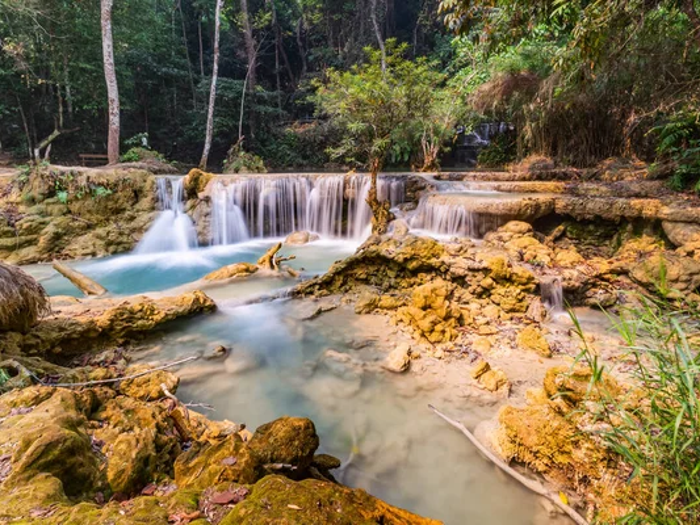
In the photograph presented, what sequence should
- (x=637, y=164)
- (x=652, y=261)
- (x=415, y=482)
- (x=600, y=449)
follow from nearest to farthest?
(x=600, y=449), (x=415, y=482), (x=652, y=261), (x=637, y=164)

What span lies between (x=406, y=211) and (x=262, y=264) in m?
4.38

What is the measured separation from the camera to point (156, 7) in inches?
828

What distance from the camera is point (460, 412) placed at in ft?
10.0

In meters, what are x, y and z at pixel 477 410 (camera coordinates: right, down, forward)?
(1.14, 1.32, 3.09)

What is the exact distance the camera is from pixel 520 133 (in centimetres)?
1197

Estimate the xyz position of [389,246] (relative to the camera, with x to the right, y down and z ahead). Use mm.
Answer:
(642, -268, 5626)

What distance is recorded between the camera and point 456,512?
2.21 m

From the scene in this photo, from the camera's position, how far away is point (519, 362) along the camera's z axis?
376 cm

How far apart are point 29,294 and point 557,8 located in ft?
22.9

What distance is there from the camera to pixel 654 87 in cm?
759

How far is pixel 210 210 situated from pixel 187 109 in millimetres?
14510

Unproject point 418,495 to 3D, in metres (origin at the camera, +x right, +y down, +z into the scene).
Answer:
(0.46, 1.58, 2.34)

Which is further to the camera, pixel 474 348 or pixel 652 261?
pixel 652 261

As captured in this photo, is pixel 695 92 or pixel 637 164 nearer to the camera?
pixel 695 92

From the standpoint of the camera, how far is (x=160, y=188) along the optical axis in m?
10.3

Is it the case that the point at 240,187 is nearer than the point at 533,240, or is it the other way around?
the point at 533,240

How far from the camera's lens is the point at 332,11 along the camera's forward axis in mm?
22185

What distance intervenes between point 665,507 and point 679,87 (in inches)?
353

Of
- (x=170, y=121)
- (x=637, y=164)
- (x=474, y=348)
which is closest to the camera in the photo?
(x=474, y=348)

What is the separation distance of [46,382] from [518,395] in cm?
403

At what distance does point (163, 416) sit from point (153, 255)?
26.0 ft

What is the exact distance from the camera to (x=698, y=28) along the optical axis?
4.91 metres
